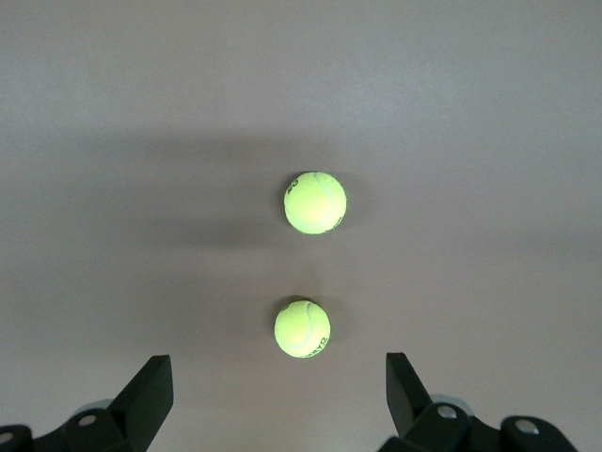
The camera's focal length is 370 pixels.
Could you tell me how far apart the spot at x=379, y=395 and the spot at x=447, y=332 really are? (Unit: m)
~0.129 m
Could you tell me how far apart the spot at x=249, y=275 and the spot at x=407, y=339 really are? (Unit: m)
~0.221 m
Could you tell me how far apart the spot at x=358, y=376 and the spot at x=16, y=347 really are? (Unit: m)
~0.464 m
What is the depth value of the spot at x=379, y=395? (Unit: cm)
~49.9 cm
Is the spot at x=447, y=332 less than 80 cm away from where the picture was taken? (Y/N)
Y
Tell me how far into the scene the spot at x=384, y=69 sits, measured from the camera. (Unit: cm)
~38.3 cm
